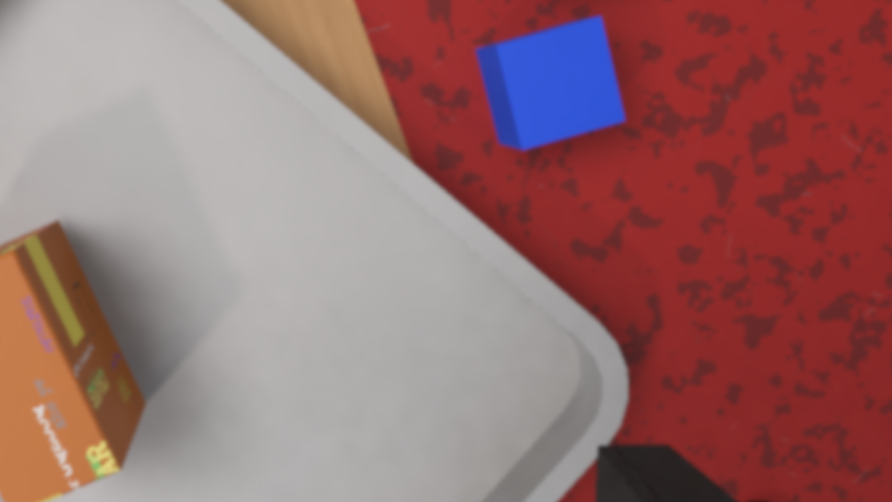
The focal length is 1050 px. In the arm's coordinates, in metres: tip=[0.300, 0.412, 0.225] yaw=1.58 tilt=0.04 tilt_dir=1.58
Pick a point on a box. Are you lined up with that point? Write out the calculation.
Box: at (31, 366)
Going straight down, the gripper lands at: (250, 269)
Offset right in the picture ≈ -0.055 m
Offset up in the picture ≈ -0.014 m
Picture right, in the arm's axes = (cos(yaw), sin(yaw)) = (cos(1.58), sin(1.58)) = (-0.009, 1.000)
Picture up, in the arm's axes = (-sin(yaw), cos(yaw)) = (-1.000, -0.009)
Move = offset right * picture right + offset up * picture up = -0.055 * (-0.009, 1.000) + (-0.014) * (-1.000, -0.009) = (0.014, -0.055) m
Target = tip + move = (0.300, 0.412) + (0.014, -0.055) = (0.314, 0.357) m
Length of the move = sqrt(0.014^2 + (-0.055)^2) = 0.057 m
Lined up (within 0.02 m)? 0.057 >= 0.02, so no
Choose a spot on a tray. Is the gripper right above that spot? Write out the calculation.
Tray: at (206, 271)
Going straight down, the gripper lands at: (250, 269)
Offset right in the picture ≈ -0.013 m
Offset up in the picture ≈ -0.001 m
Picture right, in the arm's axes = (cos(yaw), sin(yaw)) = (cos(1.58), sin(1.58)) = (-0.009, 1.000)
Picture up, in the arm's axes = (-sin(yaw), cos(yaw)) = (-1.000, -0.009)
Move = offset right * picture right + offset up * picture up = -0.013 * (-0.009, 1.000) + (-0.001) * (-1.000, -0.009) = (0.001, -0.013) m
Target = tip + move = (0.300, 0.412) + (0.001, -0.013) = (0.301, 0.399) m
Length of the move = sqrt(0.001^2 + (-0.013)^2) = 0.013 m
Lined up (within 0.02 m)? 0.013 < 0.02, so yes
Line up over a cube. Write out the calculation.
Cube: at (551, 84)
Going straight down, the gripper lands at: (250, 269)
Offset right in the picture ≈ 0.086 m
Offset up in the picture ≈ 0.056 m
Picture right, in the arm's axes = (cos(yaw), sin(yaw)) = (cos(1.58), sin(1.58)) = (-0.009, 1.000)
Picture up, in the arm's axes = (-sin(yaw), cos(yaw)) = (-1.000, -0.009)
Move = offset right * picture right + offset up * picture up = 0.086 * (-0.009, 1.000) + 0.056 * (-1.000, -0.009) = (-0.057, 0.085) m
Target = tip + move = (0.300, 0.412) + (-0.057, 0.085) = (0.243, 0.497) m
Length of the move = sqrt((-0.057)^2 + 0.085^2) = 0.102 m
Lined up before the move (within 0.02 m)? 0.102 >= 0.02, so no
